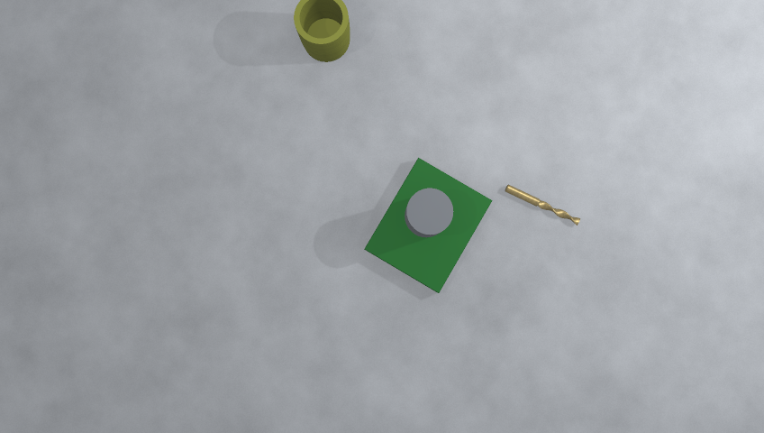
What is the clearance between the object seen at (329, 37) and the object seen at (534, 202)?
around 0.172 m
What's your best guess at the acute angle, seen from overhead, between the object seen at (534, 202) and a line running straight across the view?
around 26 deg
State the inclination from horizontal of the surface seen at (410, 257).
around 0 deg
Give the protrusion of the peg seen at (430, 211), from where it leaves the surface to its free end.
around 0.039 m
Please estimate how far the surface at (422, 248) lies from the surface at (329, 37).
around 0.177 m
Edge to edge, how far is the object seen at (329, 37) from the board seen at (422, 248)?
around 0.106 m
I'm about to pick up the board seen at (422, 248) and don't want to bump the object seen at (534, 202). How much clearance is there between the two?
around 0.014 m
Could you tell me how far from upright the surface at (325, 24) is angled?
around 90 deg
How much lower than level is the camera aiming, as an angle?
around 85 deg
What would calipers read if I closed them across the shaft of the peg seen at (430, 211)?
around 0.034 m
